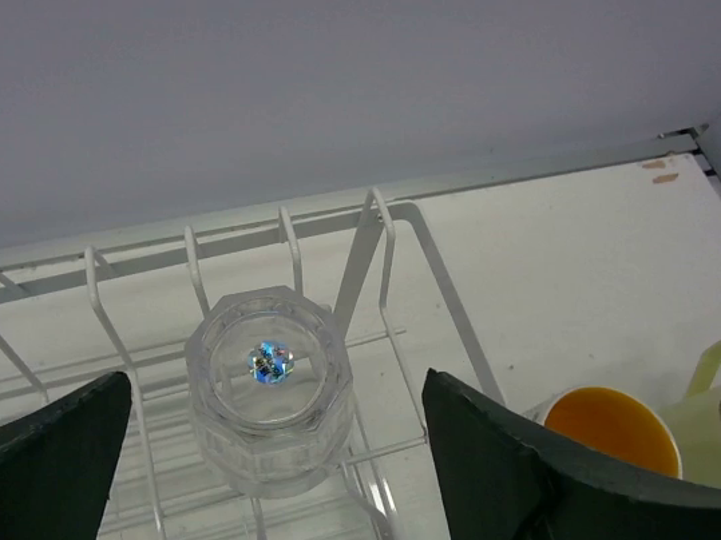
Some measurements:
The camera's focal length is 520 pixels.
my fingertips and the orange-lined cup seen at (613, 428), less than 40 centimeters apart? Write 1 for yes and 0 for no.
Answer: 1
